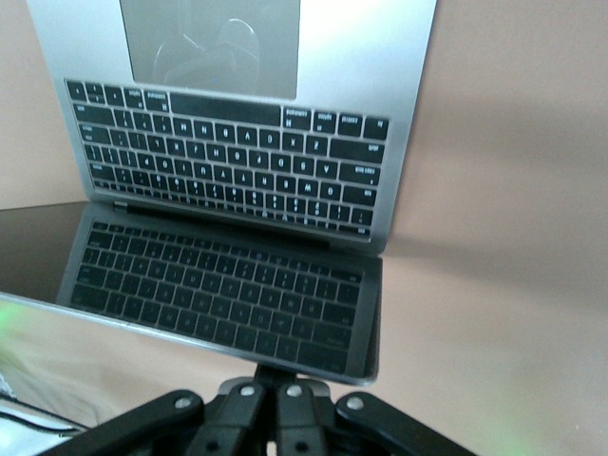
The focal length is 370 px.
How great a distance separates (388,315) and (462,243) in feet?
0.35

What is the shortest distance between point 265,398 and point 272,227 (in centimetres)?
22.3

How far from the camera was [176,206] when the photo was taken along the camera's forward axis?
349mm

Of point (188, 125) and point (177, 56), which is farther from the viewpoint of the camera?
point (188, 125)

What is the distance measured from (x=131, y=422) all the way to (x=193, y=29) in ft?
0.84

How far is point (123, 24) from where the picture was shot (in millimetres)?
272

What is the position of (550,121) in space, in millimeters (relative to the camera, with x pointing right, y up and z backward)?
(163, 72, -243)

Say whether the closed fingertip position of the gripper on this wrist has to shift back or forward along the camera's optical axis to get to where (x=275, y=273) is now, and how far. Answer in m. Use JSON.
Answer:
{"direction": "forward", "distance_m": 0.117}

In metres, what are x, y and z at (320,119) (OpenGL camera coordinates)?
(0.011, 0.082, -0.272)

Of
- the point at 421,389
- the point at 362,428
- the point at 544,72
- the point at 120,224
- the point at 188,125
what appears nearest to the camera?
the point at 362,428

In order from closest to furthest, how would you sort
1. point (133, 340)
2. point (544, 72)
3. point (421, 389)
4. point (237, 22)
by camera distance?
1. point (544, 72)
2. point (237, 22)
3. point (421, 389)
4. point (133, 340)

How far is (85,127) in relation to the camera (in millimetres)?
328

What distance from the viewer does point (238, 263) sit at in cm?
28.9

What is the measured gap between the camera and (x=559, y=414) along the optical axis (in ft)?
1.23

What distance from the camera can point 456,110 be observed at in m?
0.25

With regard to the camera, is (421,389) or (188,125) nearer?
(188,125)

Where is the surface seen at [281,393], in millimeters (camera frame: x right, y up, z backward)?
(-8, -52, -116)

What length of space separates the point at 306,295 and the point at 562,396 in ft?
0.98

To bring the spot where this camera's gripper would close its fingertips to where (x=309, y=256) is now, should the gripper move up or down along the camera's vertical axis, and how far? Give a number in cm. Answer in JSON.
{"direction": "up", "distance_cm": 3.7}

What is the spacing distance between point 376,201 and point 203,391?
391 mm

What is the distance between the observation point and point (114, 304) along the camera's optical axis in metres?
0.23

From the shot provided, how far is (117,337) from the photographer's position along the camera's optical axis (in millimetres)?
501

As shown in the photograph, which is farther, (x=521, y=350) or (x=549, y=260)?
(x=521, y=350)

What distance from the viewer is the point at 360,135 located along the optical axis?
0.27 meters

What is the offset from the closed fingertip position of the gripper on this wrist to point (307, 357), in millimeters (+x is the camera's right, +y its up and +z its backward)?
(11, -11, -39)

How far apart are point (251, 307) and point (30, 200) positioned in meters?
0.33

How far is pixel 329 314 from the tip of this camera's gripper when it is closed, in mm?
80
